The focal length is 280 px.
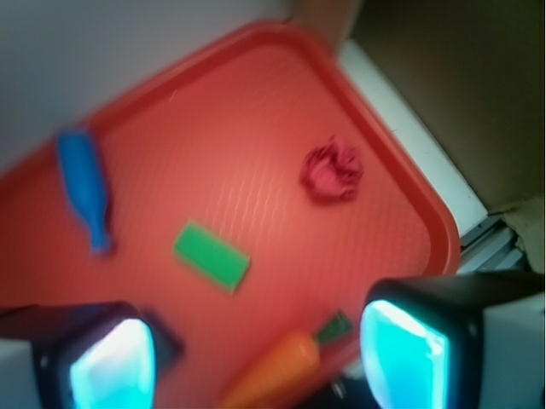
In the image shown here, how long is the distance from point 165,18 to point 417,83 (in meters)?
0.235

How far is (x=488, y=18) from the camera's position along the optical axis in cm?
16.5

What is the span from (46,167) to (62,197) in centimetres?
3.6

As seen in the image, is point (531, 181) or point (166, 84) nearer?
point (531, 181)

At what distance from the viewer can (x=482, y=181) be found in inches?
9.38

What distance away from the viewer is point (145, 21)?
0.745 feet

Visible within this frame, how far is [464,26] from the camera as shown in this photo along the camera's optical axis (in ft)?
0.603

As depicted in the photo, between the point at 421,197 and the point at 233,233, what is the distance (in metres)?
0.168

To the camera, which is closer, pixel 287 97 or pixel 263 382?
pixel 263 382

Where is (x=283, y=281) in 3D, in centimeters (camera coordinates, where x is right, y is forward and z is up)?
(2.1, 24.0, -6.2)

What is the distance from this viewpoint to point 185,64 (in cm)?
27.5

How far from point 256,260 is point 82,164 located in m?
0.177

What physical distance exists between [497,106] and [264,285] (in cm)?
22.9

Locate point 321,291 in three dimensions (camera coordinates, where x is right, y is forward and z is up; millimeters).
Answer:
(53, 238, -71)

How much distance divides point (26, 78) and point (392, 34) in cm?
31.8

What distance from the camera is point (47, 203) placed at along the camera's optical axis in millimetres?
260

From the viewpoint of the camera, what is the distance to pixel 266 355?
0.219 meters

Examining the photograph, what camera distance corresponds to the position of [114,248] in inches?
9.81

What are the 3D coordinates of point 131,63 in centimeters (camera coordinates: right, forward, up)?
(-11.9, 25.3, 13.5)

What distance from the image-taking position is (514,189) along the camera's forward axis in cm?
21.1
